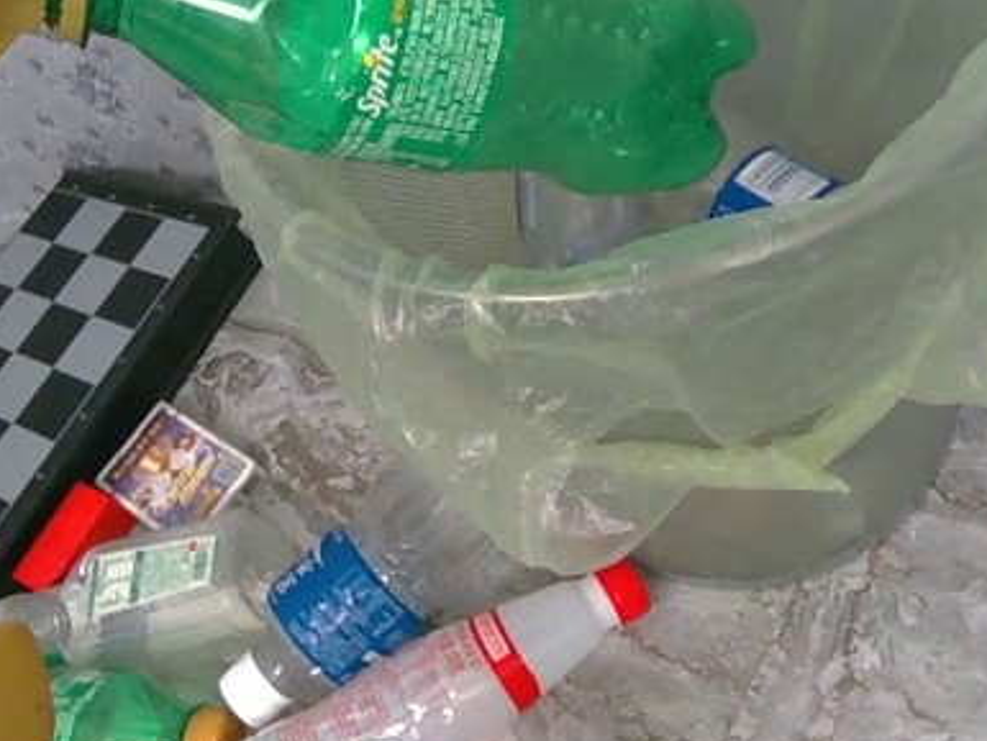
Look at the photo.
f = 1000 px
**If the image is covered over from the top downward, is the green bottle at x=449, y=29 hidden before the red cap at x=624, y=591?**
yes

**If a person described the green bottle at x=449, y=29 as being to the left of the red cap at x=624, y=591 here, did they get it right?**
yes

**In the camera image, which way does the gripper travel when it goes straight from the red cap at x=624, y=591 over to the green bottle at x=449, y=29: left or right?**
left

